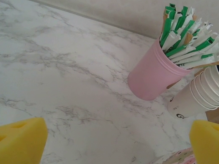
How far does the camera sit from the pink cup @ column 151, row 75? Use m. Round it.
Roughly 0.38 m.
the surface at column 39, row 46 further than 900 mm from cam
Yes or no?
No.
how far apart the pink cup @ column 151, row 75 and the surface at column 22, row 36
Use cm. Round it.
Roughly 34 cm.
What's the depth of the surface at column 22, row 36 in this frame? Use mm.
Roughly 424 mm.
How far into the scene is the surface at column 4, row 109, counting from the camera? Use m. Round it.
Roughly 0.32 m.
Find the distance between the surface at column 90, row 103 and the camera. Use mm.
Roughly 393 mm.
